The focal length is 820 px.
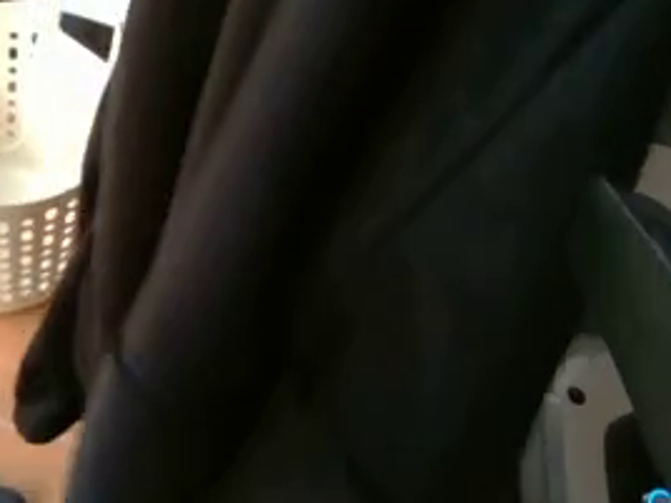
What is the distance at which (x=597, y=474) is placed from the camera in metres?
0.34

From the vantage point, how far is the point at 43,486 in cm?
106.3

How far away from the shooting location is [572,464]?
340 millimetres

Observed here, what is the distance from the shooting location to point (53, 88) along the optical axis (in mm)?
1191

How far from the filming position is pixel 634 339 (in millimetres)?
145

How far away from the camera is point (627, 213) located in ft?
0.47
